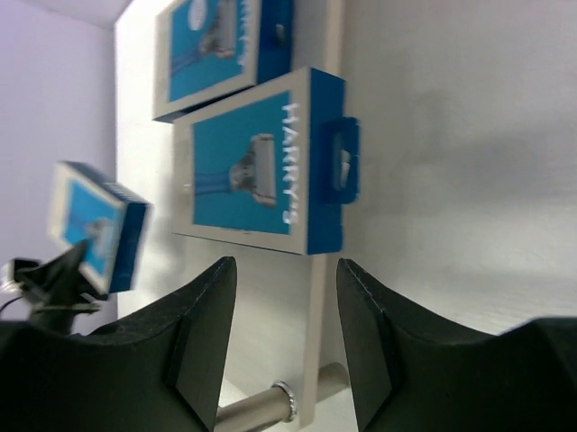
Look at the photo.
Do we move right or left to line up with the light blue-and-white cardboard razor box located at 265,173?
left
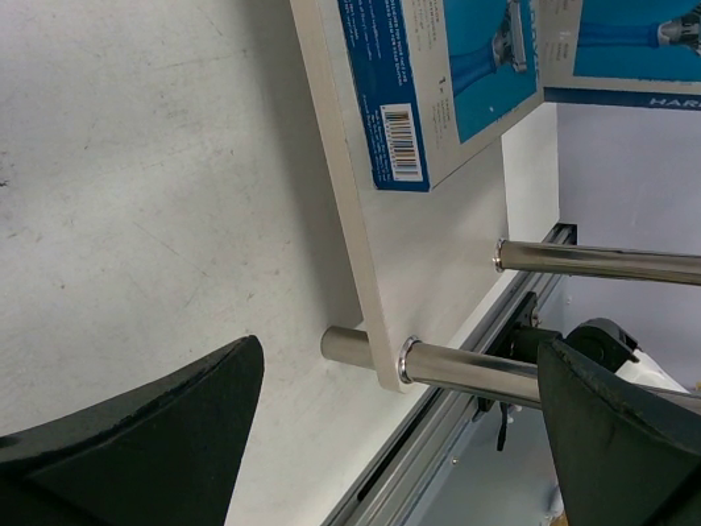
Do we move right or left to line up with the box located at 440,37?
right
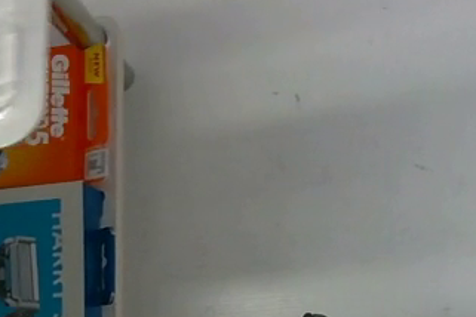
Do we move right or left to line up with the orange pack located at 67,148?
left
